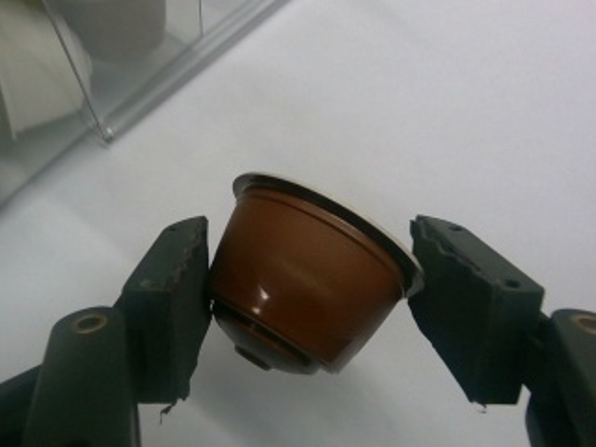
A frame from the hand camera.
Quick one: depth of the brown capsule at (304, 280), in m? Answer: Maybe 0.070 m.
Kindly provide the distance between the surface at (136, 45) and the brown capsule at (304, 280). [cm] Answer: I get 14.9 cm.
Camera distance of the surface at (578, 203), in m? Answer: Depth: 0.204 m.
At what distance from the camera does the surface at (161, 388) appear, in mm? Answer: About 67 mm from the camera.
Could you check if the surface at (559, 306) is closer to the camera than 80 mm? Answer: no
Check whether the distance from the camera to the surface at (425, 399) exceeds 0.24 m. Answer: no
